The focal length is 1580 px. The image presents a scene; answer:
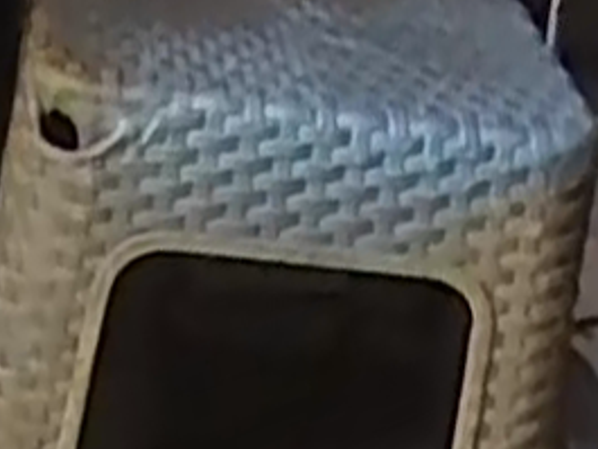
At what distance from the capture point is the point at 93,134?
71.6cm

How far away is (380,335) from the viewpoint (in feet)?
4.11

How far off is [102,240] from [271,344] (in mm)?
465

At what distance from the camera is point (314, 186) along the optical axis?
738mm

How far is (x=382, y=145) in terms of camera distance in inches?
28.95

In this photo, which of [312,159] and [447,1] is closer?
[312,159]

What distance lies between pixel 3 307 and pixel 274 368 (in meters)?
0.47

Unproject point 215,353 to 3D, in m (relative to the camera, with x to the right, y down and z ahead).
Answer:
(-0.061, 0.094, 1.161)

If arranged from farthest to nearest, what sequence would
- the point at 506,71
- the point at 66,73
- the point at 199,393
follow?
the point at 199,393 > the point at 506,71 > the point at 66,73

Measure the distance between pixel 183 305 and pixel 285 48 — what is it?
0.36 m

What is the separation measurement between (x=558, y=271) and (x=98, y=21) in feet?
0.85

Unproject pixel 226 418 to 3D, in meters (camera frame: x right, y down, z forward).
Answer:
(-0.054, 0.147, 1.194)

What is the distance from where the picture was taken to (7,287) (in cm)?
74.5

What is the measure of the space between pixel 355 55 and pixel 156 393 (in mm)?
411

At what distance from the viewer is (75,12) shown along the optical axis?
78.9cm

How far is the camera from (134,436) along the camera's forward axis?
3.729 feet

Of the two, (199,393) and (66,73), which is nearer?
(66,73)

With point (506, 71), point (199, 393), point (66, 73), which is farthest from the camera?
point (199, 393)

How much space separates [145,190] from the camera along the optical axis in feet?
2.39

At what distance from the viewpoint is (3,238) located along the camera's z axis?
0.75 metres

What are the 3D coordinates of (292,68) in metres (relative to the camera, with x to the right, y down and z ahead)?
(-0.004, -0.076, 0.779)

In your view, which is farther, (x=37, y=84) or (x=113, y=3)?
(x=113, y=3)

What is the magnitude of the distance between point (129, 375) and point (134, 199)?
414 mm
